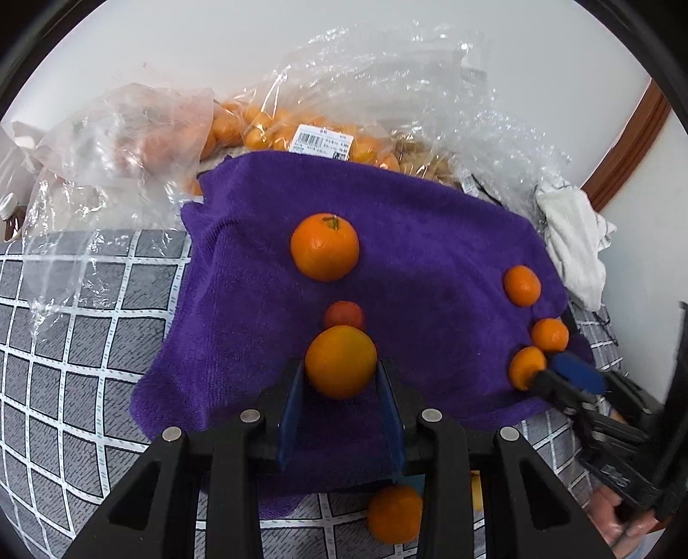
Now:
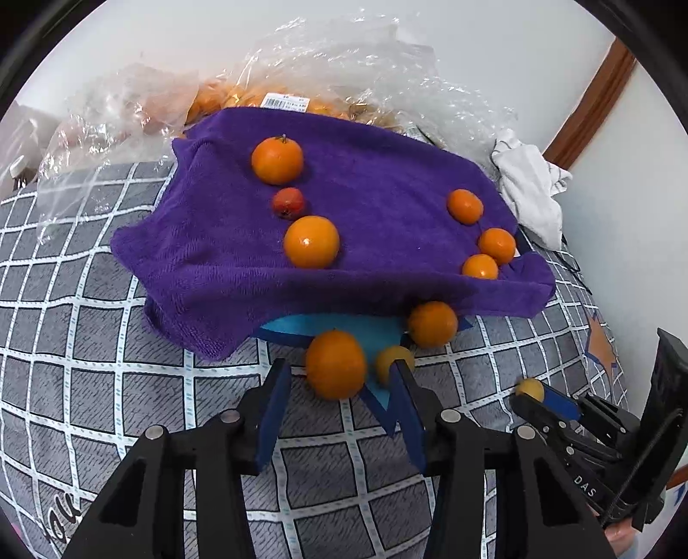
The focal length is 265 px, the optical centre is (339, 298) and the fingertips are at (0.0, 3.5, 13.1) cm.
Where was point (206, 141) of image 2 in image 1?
[227, 222]
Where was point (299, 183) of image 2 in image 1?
[351, 278]
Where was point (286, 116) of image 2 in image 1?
[328, 168]
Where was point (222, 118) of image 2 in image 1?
[246, 172]
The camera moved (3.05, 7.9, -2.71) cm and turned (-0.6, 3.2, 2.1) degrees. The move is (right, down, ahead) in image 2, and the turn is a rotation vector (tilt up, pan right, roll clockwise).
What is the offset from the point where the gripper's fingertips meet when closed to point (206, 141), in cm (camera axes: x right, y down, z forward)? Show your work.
Same point in image 1: (227, 222)
Lens distortion: too large to triangulate
Depth: about 15.8 cm
Right of the camera: about -10.3 cm
Down from the camera: about -12.1 cm
From the fingertips = (right, down, depth) - fingertips = (-10.3, -12.1, 15.8) - (0.0, 3.5, 13.1) = (-10.3, -15.6, 2.7) cm
Would closing now pinch that exact spot? no
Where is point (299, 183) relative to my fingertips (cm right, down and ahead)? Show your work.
Same point in image 1: (351, 278)
Lens distortion: too large to triangulate
Depth: about 20.8 cm
Right of the camera: about -3.4 cm
Down from the camera: about -9.7 cm
From the fingertips = (right, down, depth) - fingertips = (-3.4, -9.7, 20.8) - (0.0, 3.5, 13.1) = (-3.4, -13.2, 7.7) cm
Would closing now pinch that exact spot? no
